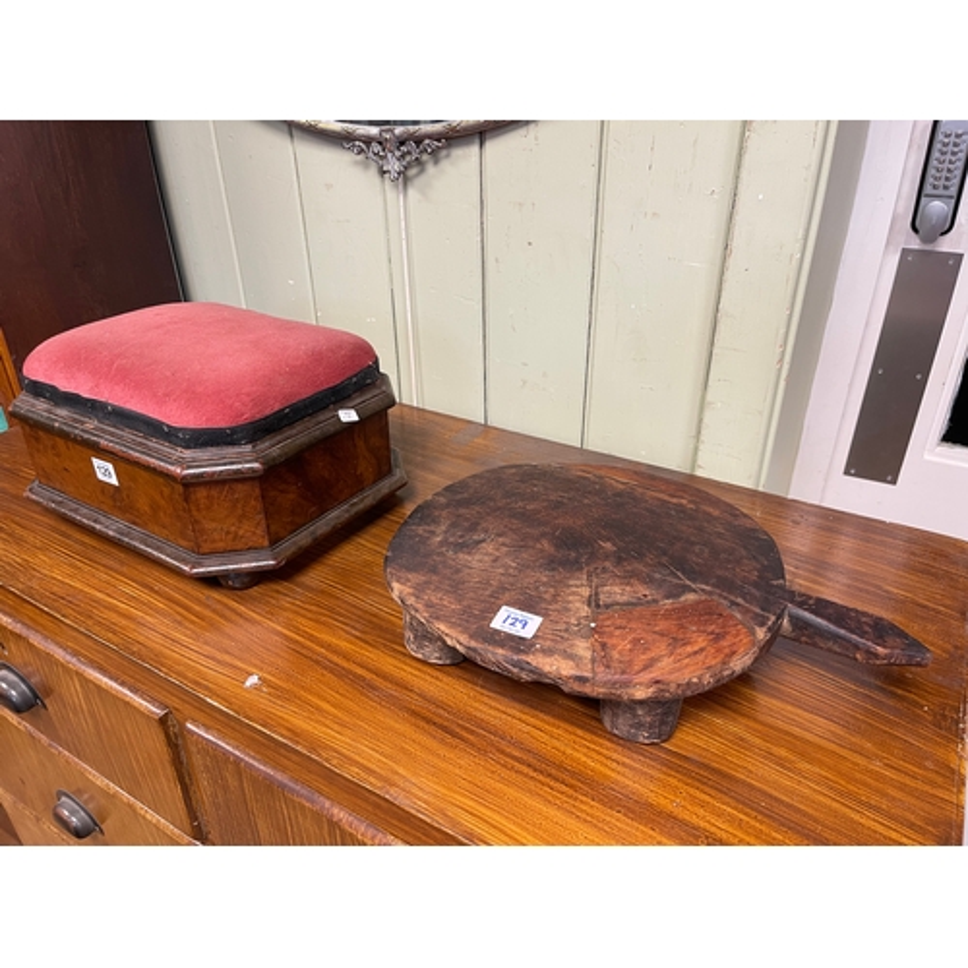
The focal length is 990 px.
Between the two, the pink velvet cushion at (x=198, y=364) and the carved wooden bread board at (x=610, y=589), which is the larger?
The carved wooden bread board

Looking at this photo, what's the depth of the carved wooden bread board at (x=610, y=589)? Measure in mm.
746 mm

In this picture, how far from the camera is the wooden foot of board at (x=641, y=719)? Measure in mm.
721 mm

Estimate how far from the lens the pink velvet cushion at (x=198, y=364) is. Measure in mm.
848 mm

